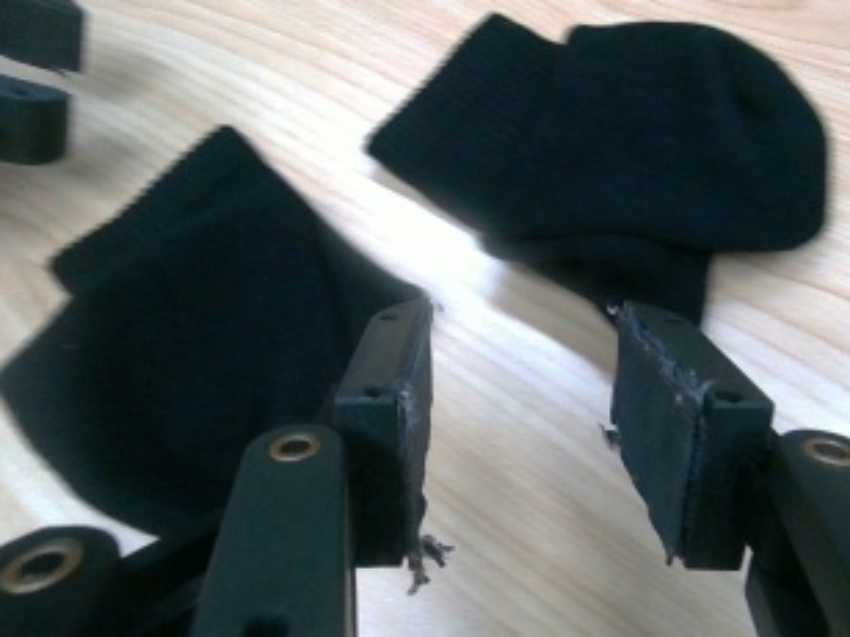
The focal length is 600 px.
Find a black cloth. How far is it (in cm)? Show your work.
Location: (197, 346)
Opposite edges: (65, 478), (302, 205)
Apparent span = √((302 - 65)² + (478 - 205)²) = 362 px
True span ≈ 10.1 cm
Depth = focal length × true span / apparent span = 600 × 10.1 / 362 = 16.7 cm
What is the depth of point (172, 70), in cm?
23.2
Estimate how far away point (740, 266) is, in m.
0.166
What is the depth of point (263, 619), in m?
0.048
